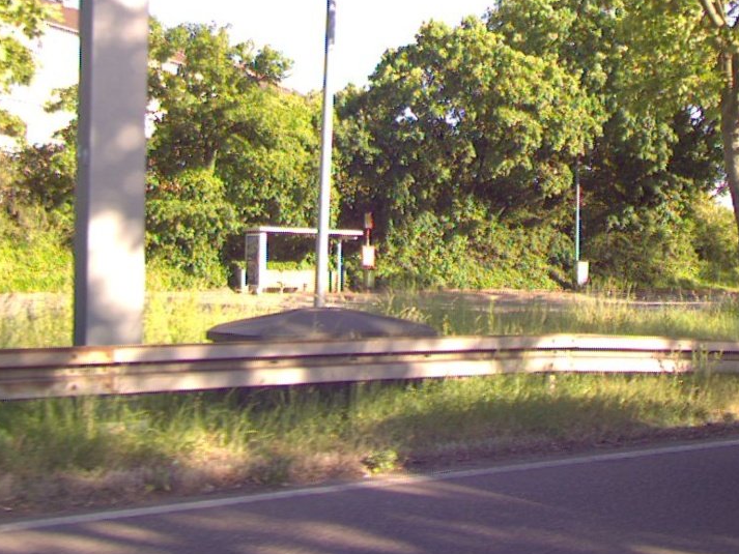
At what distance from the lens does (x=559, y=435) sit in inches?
299

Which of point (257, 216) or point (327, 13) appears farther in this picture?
point (257, 216)

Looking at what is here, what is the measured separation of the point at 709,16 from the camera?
44.2 ft

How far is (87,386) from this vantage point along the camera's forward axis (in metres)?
6.60

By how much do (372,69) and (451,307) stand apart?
29552mm

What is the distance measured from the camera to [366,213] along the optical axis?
40.6 meters

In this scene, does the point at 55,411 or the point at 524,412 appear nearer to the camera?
the point at 55,411

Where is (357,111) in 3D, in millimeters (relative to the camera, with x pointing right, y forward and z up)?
(-467, 39698, 6235)

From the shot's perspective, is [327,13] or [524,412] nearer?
[524,412]

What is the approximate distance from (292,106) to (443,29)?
22.4 ft

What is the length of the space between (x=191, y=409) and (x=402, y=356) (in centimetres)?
172

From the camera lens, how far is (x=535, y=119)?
38233 mm

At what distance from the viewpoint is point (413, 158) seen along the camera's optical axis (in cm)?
3970

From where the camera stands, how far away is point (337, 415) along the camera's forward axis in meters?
7.81

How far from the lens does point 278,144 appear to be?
1500 inches

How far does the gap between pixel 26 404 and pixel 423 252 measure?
3633 centimetres

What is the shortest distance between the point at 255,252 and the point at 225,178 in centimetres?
337

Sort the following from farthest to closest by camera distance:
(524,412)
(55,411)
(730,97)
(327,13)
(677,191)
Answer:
(677,191)
(730,97)
(327,13)
(524,412)
(55,411)

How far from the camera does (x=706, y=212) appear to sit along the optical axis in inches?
2159

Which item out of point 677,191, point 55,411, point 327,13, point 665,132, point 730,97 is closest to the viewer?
point 55,411

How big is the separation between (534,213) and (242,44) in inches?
582

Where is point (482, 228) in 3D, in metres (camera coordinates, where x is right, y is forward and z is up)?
(4.90, 44.26, 2.06)

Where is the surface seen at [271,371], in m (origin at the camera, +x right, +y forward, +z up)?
(-0.70, 7.23, -0.64)
